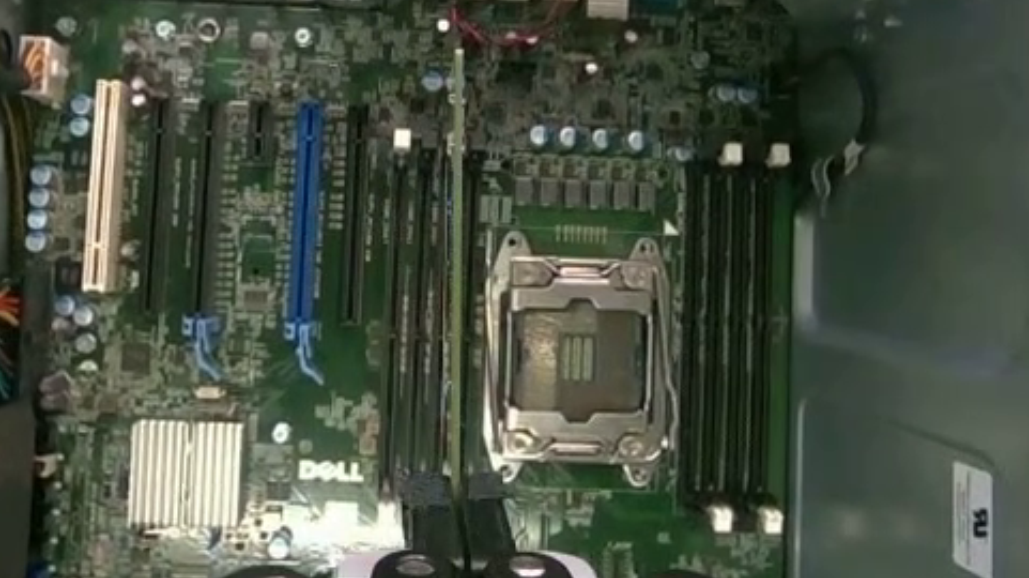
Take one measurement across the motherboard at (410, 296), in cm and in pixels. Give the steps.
Physical size ~ 30.4 cm
Endpoints: (53, 321), (787, 271)
Size in pixels = sqrt((787 - 53)**2 + (321 - 271)**2) = 736 px
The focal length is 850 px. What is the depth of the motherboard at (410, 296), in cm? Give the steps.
Distance = focal length * physical size / size in pixels = 850 * 30.4 / 736 = 35.1 cm
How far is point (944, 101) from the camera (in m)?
0.256
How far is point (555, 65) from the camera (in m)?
0.359
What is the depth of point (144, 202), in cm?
35.0
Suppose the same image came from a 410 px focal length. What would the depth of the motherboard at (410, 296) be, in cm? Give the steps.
Distance = focal length * physical size / size in pixels = 410 * 30.4 / 736 = 16.9 cm
